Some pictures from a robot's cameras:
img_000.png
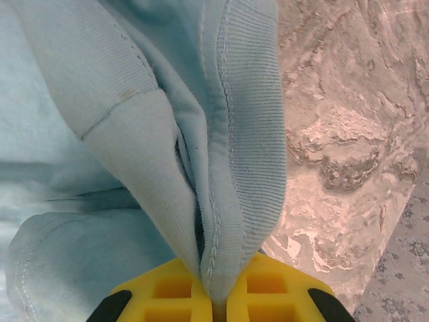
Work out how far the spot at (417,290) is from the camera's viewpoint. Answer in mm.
About 445 mm.
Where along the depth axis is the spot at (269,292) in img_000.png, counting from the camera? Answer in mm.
About 73 mm.
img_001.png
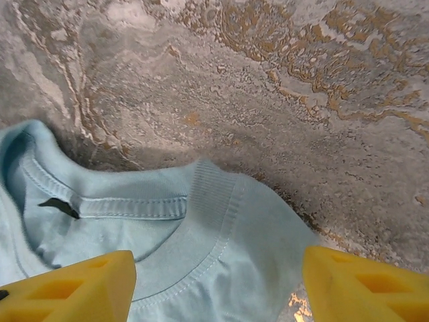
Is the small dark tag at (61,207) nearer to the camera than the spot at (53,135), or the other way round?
The small dark tag at (61,207).
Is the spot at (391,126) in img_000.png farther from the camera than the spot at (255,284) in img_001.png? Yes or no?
Yes.
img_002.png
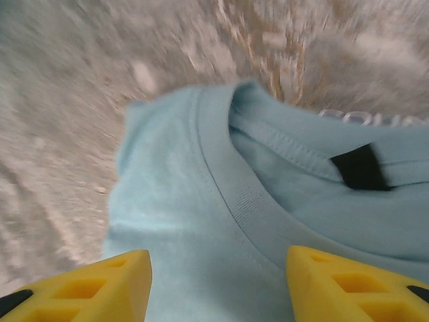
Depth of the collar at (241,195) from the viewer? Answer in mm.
About 118 mm.
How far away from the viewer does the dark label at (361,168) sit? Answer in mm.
About 111 mm.
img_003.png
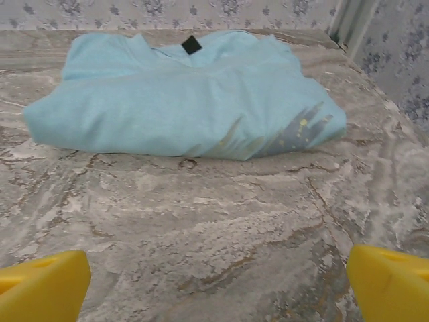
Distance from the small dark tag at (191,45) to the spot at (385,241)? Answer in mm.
About 238 mm.
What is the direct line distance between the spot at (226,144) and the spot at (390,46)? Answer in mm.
About 330 mm.
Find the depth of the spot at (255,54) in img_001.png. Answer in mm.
About 121 mm.
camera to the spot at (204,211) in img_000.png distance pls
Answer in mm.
About 66 mm.
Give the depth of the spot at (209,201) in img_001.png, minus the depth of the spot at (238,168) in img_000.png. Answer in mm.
43 mm.
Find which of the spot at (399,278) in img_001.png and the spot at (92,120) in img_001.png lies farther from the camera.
The spot at (92,120) in img_001.png.
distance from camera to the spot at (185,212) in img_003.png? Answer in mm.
About 180 mm.
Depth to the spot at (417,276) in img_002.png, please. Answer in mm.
About 95 mm.
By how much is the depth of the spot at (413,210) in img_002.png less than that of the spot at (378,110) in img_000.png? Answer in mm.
225 mm.
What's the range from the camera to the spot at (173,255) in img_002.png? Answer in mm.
About 129 mm.
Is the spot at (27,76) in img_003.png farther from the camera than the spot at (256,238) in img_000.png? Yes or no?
Yes.
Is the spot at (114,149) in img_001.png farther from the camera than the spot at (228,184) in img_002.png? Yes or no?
Yes.
